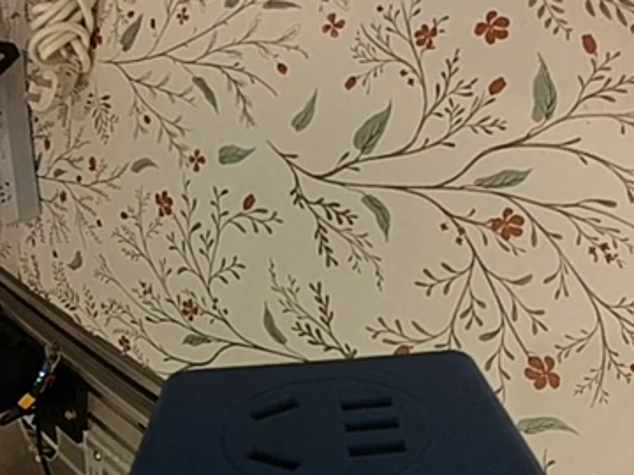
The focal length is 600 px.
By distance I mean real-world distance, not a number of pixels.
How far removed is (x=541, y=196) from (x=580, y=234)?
0.026m

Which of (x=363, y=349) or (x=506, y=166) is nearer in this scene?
(x=506, y=166)

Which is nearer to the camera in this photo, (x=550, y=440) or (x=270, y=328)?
(x=550, y=440)

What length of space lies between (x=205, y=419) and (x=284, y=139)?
0.275 m

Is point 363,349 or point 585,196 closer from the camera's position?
point 585,196

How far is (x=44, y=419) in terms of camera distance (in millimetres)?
567

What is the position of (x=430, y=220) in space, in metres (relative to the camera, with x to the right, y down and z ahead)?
(0.057, -0.009, 0.301)

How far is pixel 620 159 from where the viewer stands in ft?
0.795

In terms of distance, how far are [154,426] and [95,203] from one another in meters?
0.420

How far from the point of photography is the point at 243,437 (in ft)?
0.277

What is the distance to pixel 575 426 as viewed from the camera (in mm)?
263

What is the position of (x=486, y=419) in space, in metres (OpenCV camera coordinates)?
(0.026, 0.027, 0.085)

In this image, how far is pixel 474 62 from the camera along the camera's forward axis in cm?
27.9

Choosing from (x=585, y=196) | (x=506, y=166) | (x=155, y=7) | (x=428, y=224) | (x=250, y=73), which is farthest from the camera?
(x=155, y=7)

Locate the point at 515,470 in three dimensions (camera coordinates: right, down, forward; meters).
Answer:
(0.026, 0.031, 0.073)

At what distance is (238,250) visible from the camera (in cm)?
38.1

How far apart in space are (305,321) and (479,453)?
27.9 centimetres

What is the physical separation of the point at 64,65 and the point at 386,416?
1.495 feet

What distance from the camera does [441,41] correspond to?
288 millimetres

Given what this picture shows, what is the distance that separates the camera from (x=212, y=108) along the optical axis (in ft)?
1.258

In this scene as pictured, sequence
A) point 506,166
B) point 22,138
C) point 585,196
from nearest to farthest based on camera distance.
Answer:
point 585,196 → point 506,166 → point 22,138

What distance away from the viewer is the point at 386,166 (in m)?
0.313

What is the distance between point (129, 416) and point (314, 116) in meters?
0.304
